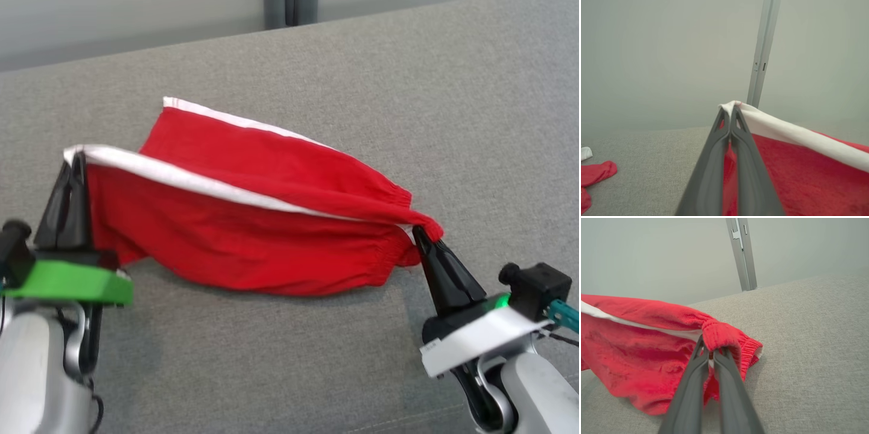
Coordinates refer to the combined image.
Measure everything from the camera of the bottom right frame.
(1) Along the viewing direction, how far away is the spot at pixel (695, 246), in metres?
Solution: 0.615 metres
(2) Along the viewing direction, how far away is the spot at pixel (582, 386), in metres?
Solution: 0.262 metres
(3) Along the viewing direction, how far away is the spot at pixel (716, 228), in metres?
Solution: 0.572 metres
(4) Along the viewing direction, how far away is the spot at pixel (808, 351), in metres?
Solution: 0.206 metres
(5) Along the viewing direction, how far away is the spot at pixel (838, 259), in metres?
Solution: 0.619 metres
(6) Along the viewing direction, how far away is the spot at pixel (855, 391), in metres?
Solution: 0.159 metres
